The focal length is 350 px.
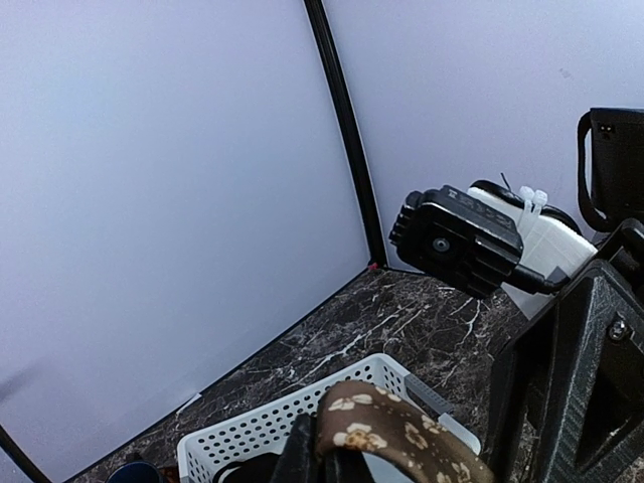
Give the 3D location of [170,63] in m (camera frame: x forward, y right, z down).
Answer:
(0.513, -0.249, -0.313)

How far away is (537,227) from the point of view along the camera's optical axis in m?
0.128

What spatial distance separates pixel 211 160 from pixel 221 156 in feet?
0.072

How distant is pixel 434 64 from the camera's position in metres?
0.599

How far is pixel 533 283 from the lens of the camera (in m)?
0.127

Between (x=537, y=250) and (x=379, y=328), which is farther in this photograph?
(x=379, y=328)

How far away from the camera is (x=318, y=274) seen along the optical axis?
0.788m

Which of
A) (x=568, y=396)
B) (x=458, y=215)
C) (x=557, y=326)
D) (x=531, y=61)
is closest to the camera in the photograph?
(x=568, y=396)

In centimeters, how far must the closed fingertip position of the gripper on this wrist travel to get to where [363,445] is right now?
2.9

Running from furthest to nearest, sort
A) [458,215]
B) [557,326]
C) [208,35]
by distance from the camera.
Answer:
[208,35] > [458,215] > [557,326]

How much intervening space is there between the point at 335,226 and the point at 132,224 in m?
0.467

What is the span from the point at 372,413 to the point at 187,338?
1.875ft

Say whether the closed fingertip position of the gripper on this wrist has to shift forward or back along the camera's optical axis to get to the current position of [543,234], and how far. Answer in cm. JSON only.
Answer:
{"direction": "forward", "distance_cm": 3.4}

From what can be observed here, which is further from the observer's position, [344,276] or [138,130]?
[344,276]

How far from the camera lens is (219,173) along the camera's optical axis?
1.985 ft

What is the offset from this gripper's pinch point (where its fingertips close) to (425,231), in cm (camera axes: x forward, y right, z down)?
(4.4, 4.3, -5.9)

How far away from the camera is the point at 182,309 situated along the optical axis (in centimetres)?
57.0

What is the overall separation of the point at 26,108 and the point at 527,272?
1.994 feet

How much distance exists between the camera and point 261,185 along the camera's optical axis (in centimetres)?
66.6

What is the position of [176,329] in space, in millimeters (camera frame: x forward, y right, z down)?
(563, -240, 152)

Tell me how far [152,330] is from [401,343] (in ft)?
1.406

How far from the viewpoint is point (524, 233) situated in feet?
0.433

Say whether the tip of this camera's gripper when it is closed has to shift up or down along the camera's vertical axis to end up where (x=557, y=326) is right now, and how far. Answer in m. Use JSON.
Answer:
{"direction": "up", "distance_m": 0.025}

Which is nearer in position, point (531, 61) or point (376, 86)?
point (531, 61)

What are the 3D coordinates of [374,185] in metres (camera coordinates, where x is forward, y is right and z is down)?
(0.855, 0.155, -0.145)

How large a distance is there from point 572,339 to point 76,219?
1.870 ft

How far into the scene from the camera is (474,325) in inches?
21.42
